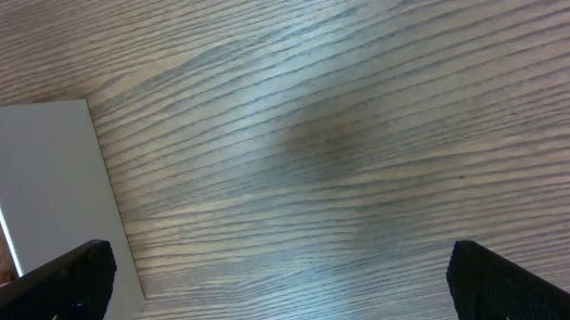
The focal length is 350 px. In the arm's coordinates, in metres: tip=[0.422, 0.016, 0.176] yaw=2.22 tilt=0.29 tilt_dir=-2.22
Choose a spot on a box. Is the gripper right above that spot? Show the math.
Box: pixel (32, 140)
Where the gripper would land: (296, 142)
Offset right in the picture: about -0.168 m
Offset up in the picture: about 0.008 m
Picture right, in the arm's axes = (cos(yaw), sin(yaw)) = (cos(2.22), sin(2.22)) = (-0.605, 0.797)
Picture up, in the arm's axes = (-sin(yaw), cos(yaw)) = (-0.797, -0.605)
Move = offset right * picture right + offset up * picture up = -0.168 * (-0.605, 0.797) + 0.008 * (-0.797, -0.605) = (0.095, -0.139) m
Goal = tip + move = (0.422, 0.016) + (0.095, -0.139) = (0.517, -0.123) m
Length of the move = sqrt(0.095^2 + (-0.139)^2) = 0.168 m
Lined up (within 0.02 m)? 0.168 >= 0.02, so no
